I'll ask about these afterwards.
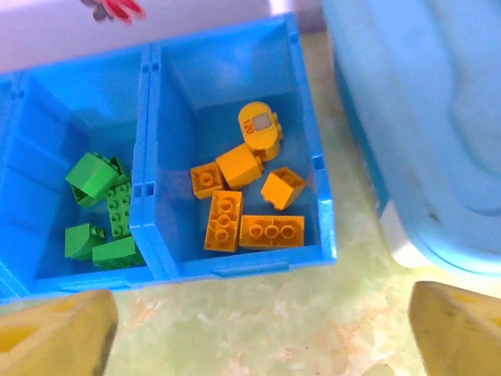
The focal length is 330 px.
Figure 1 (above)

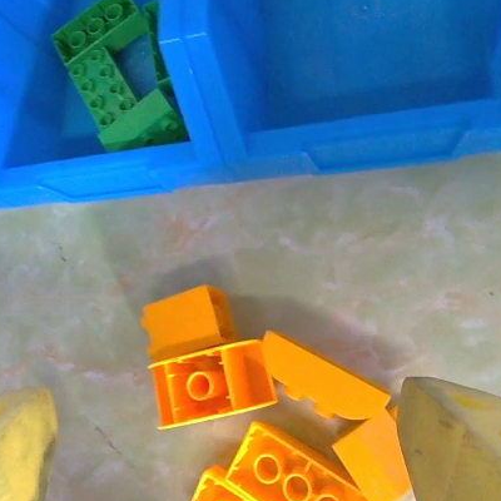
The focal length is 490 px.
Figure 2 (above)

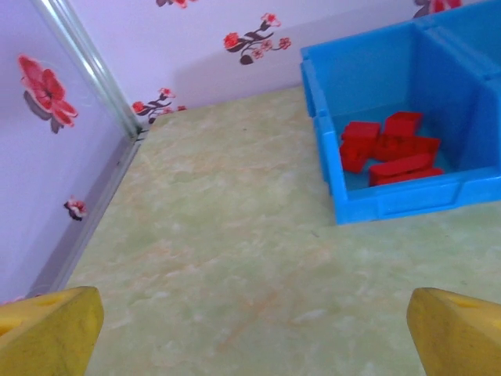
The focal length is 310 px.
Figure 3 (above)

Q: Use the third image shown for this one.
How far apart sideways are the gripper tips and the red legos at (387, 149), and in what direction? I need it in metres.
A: 0.155 m right.
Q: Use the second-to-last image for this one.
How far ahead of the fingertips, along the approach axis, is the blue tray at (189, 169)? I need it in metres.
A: About 0.173 m.
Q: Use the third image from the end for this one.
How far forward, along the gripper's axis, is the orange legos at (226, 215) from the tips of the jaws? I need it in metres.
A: About 0.230 m.
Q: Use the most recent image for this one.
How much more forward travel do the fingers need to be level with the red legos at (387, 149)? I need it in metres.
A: About 0.271 m.
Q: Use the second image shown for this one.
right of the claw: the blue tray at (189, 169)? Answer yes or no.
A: No.
